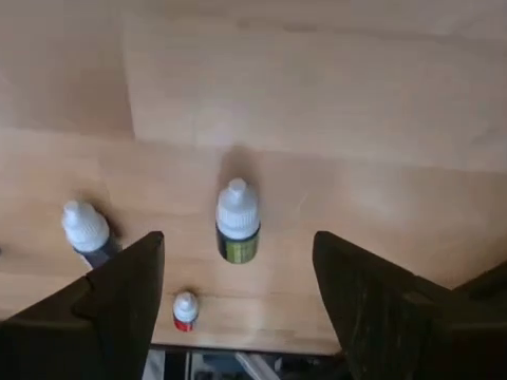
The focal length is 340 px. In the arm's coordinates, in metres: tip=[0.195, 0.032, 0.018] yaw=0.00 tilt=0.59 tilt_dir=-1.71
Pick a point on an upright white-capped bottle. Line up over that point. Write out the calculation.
Upright white-capped bottle: at (237, 221)
Going straight down, the gripper lands at: (250, 189)
Offset right in the picture ≈ -0.004 m
Offset up in the picture ≈ -0.011 m
Picture right, in the arm's axes = (cos(yaw), sin(yaw)) = (cos(0.00), sin(0.00)) = (1.000, 0.000)
Picture up, in the arm's axes = (-sin(yaw), cos(yaw)) = (0.000, 1.000)
Move = offset right * picture right + offset up * picture up = -0.004 * (1.000, 0.000) + (-0.011) * (0.000, 1.000) = (-0.004, -0.011) m
Target = tip + move = (0.195, 0.032) + (-0.004, -0.011) = (0.191, 0.021) m
Distance to move = sqrt((-0.004)^2 + (-0.011)^2) = 0.012 m
Lined up before moving (within 0.02 m)? 0.012 < 0.02, so yes
